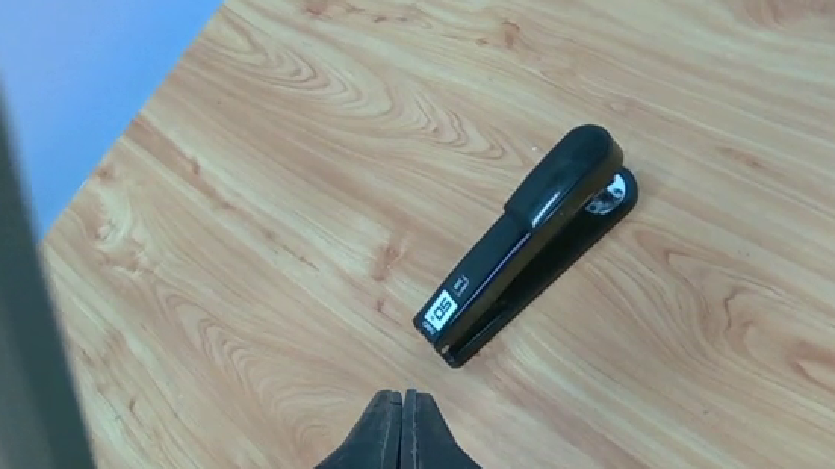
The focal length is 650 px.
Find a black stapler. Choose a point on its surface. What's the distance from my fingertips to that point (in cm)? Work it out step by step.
Where the fingertips would meet: at (374, 411), depth ~ 14.9 cm
Black stapler: at (574, 198), depth ~ 33.4 cm
Ahead = object depth - fingertip depth = 33.4 - 14.9 = 18.5 cm
Right of the fingertips ~ 9.6 cm
Down from the fingertips ~ -8.7 cm
Distance = sqrt(ahead**2 + right**2 + down**2) = sqrt(18.5**2 + 9.6**2 + (-8.7)**2) = 22.6 cm
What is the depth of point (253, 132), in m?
0.523
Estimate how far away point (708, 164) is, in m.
0.365
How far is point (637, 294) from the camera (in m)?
0.358
